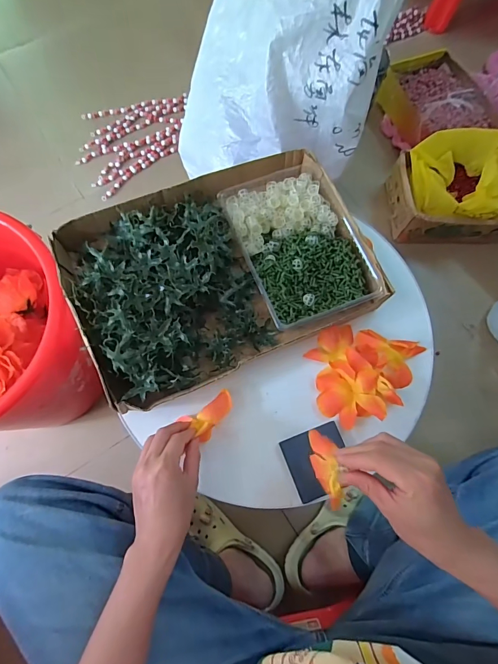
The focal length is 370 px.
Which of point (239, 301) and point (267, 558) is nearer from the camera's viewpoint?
point (239, 301)

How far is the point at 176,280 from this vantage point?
48.5 centimetres

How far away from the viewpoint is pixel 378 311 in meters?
0.574

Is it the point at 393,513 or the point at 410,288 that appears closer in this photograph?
the point at 393,513

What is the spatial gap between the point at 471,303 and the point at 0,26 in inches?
69.31

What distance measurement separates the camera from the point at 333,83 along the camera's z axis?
643mm

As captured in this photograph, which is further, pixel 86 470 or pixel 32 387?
pixel 86 470

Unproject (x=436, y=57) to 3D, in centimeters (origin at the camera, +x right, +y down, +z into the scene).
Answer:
(51.3, -75.1, 100.4)

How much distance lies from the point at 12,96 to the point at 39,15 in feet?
1.755

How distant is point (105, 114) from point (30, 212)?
0.361 m

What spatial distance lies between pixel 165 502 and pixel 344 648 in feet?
0.745

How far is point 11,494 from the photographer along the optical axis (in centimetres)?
42.5

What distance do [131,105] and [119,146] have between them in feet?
0.480

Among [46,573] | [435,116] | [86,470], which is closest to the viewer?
[46,573]

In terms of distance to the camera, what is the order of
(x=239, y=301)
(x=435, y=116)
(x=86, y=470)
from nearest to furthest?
(x=239, y=301) → (x=86, y=470) → (x=435, y=116)

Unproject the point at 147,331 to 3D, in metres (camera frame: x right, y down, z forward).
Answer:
(-0.129, 0.000, 0.465)

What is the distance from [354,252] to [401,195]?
47.6cm

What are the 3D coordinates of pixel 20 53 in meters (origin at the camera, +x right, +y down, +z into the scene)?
(-0.708, -0.861, 1.132)

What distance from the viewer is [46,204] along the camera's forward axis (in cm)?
94.3

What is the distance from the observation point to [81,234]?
0.531m

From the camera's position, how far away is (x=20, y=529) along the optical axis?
0.404 m

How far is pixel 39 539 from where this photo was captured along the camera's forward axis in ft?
1.310

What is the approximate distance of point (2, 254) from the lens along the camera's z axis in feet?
2.200
